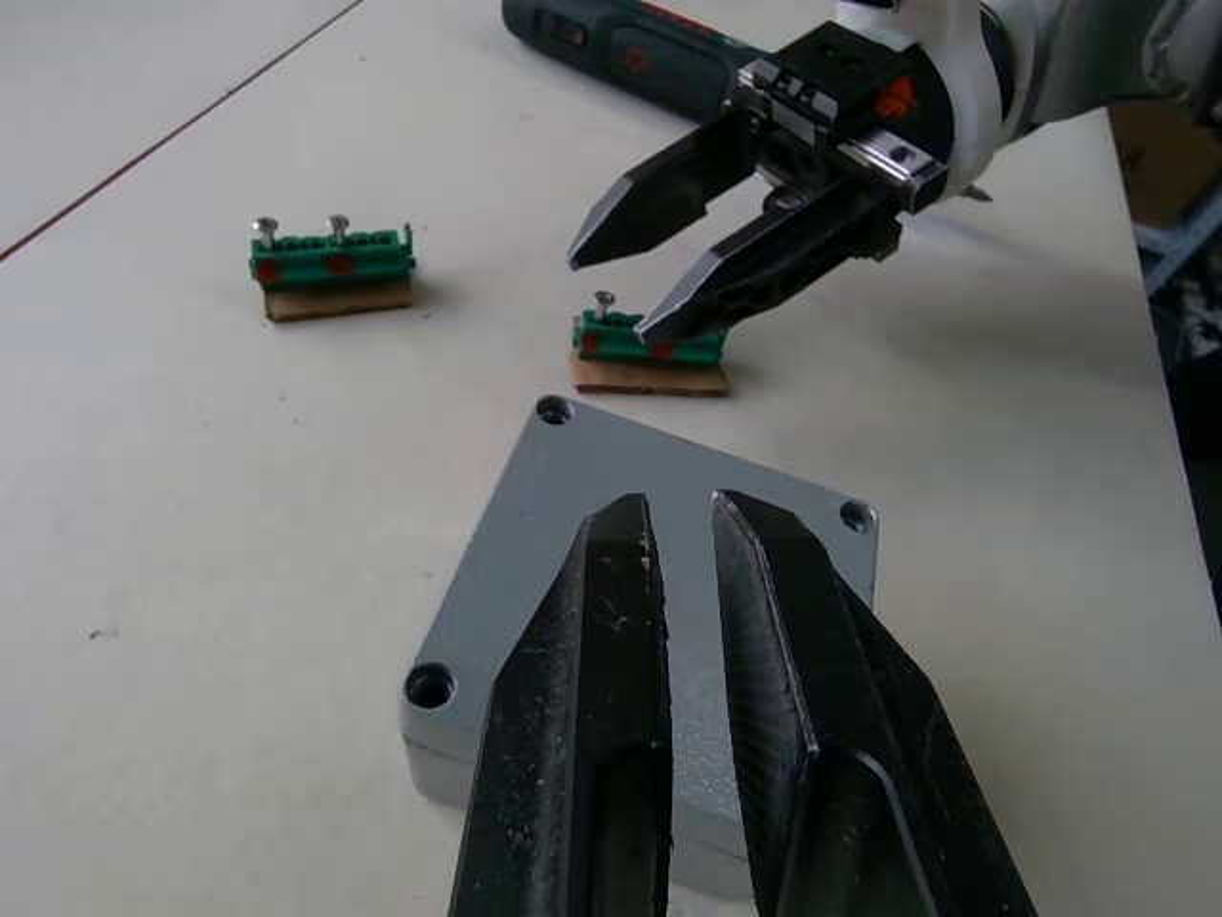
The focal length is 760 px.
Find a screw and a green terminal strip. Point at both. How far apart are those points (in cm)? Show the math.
Screw: pixel (264, 224), depth ≈ 22.0 cm
Green terminal strip: pixel (298, 262), depth ≈ 22.8 cm
Offset in the image plane ≈ 1.2 cm
Depth offset = 22.8 − 22.0 = 0.8 cm
Distance = √(offset in the image plane² + depth offset²) = √(1.2² + 0.8²) = 1.4 cm
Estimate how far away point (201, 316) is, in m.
0.229
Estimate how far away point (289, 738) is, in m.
0.163
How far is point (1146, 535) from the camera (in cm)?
24.5
